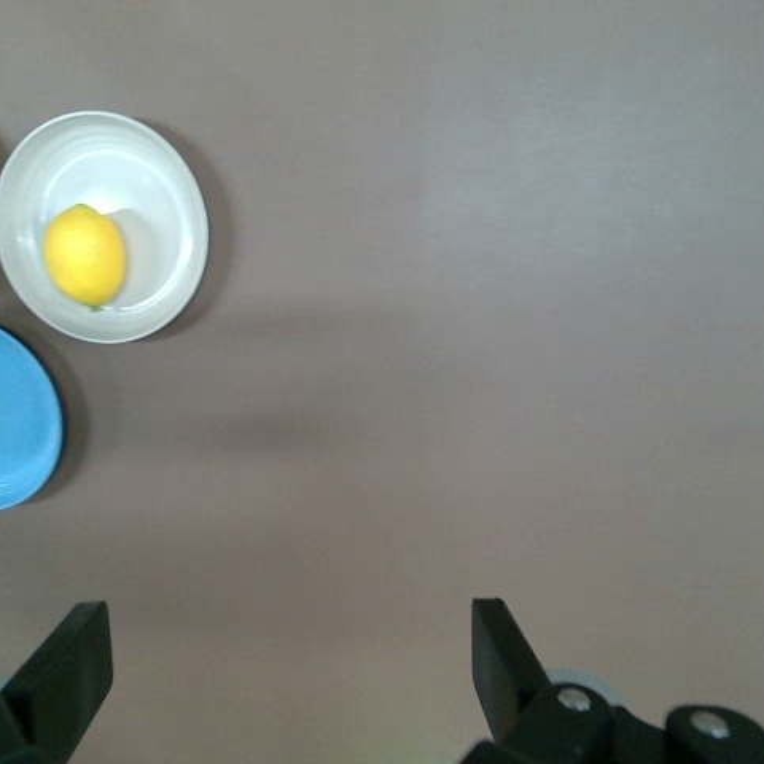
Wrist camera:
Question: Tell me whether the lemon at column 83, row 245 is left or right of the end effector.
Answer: Left, that's it.

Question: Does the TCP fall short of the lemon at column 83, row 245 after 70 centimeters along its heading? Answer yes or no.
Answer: no

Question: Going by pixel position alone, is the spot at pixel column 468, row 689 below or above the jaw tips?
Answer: The spot at pixel column 468, row 689 appears below the jaw tips in the picture.

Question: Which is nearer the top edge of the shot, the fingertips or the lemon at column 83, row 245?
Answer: The lemon at column 83, row 245 is nearer the top of the shot than the fingertips.

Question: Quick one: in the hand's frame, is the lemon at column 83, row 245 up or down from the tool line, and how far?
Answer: It's 13.3 centimeters up.

